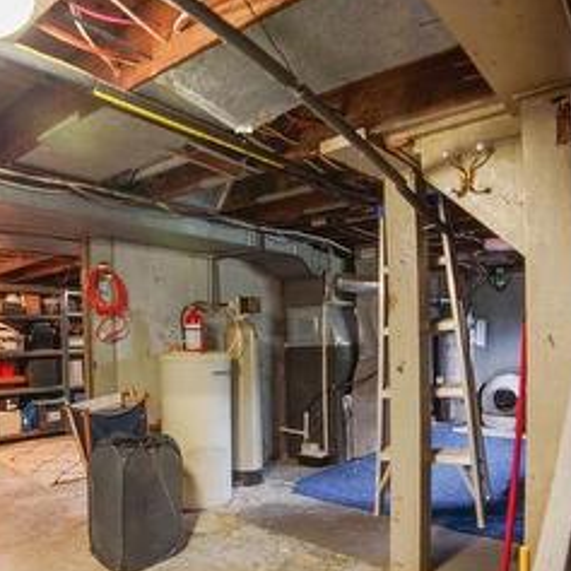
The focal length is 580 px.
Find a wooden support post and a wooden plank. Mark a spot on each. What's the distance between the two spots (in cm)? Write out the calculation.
Wooden support post: at (550, 278), depth ≈ 187.8 cm
Wooden plank: at (560, 533), depth ≈ 127.7 cm
Offset across the image ≈ 69.4 cm
Depth offset = 187.8 - 127.7 = 60.1 cm
Straight-line distance = √(offset across the image² + depth offset²) = √(69.4² + 60.1²) = 91.8 cm
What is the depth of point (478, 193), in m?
2.383
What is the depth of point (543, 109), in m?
1.907
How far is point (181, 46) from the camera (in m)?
1.932
